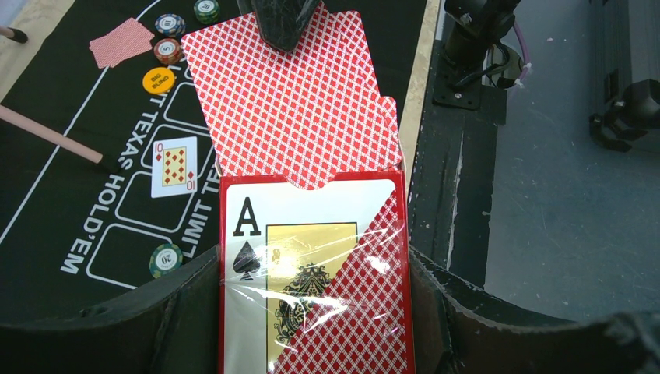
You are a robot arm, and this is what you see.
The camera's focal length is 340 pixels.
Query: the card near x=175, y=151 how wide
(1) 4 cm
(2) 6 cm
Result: (2) 6 cm
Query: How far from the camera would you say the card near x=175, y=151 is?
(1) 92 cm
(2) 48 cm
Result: (2) 48 cm
